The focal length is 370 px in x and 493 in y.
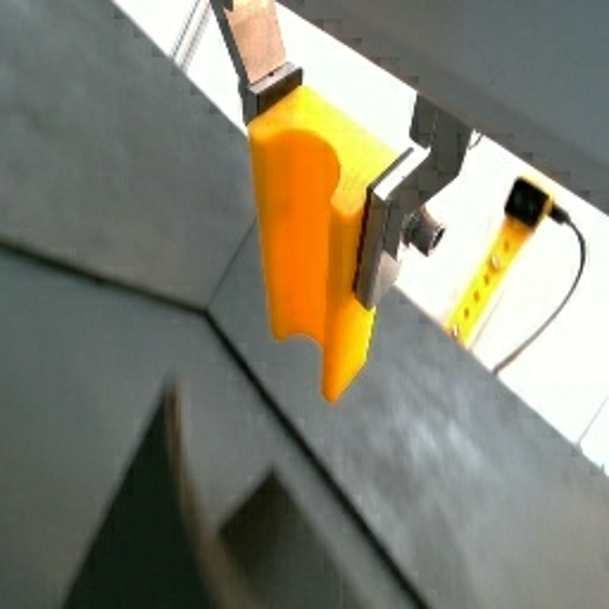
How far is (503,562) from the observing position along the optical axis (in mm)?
291

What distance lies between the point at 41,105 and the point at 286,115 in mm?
259

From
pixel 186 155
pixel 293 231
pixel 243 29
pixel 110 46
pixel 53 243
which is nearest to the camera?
pixel 243 29

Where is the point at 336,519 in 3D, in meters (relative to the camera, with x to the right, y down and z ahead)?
(0.032, 0.129, 0.299)

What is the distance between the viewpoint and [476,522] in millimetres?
308

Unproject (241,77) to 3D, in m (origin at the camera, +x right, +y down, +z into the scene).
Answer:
(-0.020, -0.061, 0.131)

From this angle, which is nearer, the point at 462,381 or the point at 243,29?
the point at 243,29

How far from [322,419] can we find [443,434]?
0.115 metres

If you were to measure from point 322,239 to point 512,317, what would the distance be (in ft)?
1.405

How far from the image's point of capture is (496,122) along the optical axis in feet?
0.216

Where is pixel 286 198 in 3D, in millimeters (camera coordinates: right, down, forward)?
(-4, -32, 145)

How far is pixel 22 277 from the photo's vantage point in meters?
0.257

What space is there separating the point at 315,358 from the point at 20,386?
0.259 metres

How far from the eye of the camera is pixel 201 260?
42.4 centimetres

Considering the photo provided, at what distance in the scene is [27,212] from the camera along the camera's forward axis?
0.271 metres

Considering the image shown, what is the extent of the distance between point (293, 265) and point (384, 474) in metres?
0.217

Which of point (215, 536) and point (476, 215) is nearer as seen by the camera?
point (215, 536)

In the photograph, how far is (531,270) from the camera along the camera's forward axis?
47.9cm

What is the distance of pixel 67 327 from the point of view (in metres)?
0.250

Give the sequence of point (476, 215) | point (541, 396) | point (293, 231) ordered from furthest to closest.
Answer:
point (476, 215), point (541, 396), point (293, 231)

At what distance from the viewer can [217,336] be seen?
0.415 m

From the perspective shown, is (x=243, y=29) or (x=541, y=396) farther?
(x=541, y=396)

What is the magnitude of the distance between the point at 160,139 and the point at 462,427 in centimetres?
37.4
